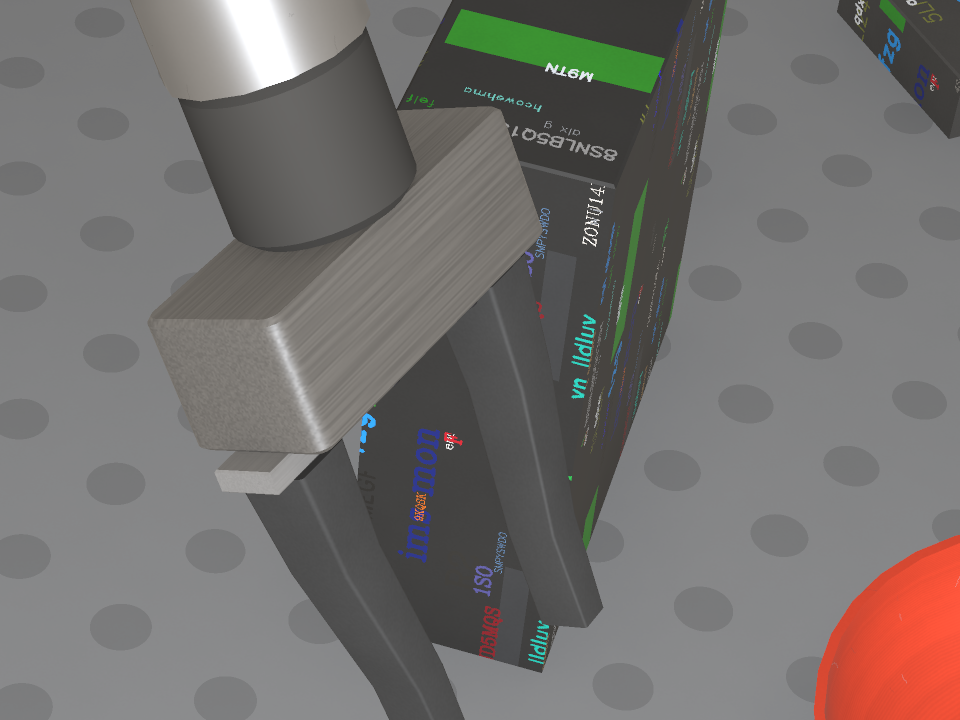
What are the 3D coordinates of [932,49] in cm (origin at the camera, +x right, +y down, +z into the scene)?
(16.5, -11.3, 106.6)

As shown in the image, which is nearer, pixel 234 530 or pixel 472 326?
pixel 472 326

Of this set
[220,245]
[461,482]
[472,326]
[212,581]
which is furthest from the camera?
[220,245]

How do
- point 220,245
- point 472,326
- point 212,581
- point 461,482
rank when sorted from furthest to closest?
point 220,245 → point 212,581 → point 461,482 → point 472,326

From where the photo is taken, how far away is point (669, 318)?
3.224 ft

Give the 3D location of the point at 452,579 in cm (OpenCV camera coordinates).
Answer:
(-0.8, 6.4, 85.2)

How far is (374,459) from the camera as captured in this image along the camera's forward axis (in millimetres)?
828

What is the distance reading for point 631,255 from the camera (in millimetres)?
815

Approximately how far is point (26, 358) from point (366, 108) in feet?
1.11

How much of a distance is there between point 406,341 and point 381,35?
450mm

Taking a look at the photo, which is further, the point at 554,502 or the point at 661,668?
the point at 661,668

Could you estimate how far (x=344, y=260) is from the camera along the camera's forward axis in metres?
0.64

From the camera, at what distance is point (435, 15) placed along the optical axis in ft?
3.61

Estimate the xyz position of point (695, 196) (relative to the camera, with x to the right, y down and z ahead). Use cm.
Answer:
(7.7, -5.8, 103.6)

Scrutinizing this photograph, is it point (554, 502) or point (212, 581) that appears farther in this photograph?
point (212, 581)

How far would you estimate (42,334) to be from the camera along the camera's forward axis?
3.138ft

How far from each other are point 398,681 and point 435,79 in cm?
17.0

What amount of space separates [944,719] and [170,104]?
1.211ft

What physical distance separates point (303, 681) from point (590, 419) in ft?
0.40

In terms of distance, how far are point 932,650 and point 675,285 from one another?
170mm

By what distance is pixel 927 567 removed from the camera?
0.86 meters

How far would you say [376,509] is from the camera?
84.2cm

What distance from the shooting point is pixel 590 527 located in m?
0.90
